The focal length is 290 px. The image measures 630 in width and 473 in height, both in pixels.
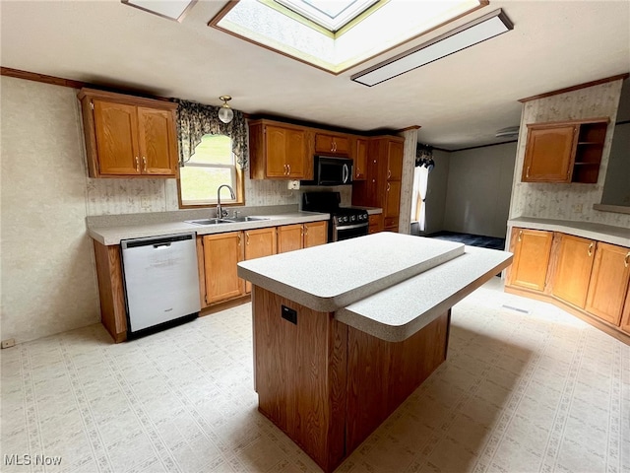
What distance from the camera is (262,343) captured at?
66.1 inches

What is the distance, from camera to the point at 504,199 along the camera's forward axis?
685cm

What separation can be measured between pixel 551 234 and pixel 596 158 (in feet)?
3.14

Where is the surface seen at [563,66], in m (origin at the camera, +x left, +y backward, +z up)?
(-2.14, -2.51, 1.46)

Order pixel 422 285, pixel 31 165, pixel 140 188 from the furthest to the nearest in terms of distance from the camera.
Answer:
pixel 140 188
pixel 31 165
pixel 422 285

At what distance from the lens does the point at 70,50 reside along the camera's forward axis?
1956mm

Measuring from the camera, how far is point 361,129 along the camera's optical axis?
4891 millimetres

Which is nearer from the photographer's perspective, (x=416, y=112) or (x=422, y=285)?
(x=422, y=285)

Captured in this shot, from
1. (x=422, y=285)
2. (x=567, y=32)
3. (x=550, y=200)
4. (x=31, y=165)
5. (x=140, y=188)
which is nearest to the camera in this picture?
(x=422, y=285)

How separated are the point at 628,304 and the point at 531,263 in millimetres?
972

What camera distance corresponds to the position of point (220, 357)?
235 cm

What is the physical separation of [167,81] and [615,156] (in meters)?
5.19

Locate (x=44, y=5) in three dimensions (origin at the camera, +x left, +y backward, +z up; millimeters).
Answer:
(1375, -1482, 1175)

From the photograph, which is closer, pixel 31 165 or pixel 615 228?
pixel 31 165

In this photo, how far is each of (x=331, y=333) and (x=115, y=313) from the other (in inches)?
83.7

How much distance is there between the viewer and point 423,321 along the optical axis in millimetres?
1152

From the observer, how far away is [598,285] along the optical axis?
280 centimetres

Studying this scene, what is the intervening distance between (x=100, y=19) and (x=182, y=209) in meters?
1.97

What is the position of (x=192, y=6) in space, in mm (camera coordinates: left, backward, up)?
(623, -1480, 1168)

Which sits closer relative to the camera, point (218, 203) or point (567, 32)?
point (567, 32)

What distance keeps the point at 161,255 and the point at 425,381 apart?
94.1 inches

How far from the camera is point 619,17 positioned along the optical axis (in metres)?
1.75

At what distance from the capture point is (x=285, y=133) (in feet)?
12.4
